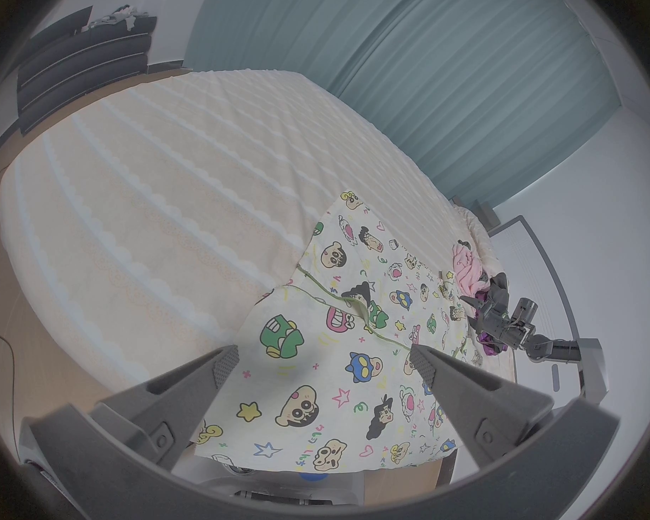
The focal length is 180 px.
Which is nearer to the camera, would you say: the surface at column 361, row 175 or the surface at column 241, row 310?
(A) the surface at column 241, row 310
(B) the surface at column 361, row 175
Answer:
A
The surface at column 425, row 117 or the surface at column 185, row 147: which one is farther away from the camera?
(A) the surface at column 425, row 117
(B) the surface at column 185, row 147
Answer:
A
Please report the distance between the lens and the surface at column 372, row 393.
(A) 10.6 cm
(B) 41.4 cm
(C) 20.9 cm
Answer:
C
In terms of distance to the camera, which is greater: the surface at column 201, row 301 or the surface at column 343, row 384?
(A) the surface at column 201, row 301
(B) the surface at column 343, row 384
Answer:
B
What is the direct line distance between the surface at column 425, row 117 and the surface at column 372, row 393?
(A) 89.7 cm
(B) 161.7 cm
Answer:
B
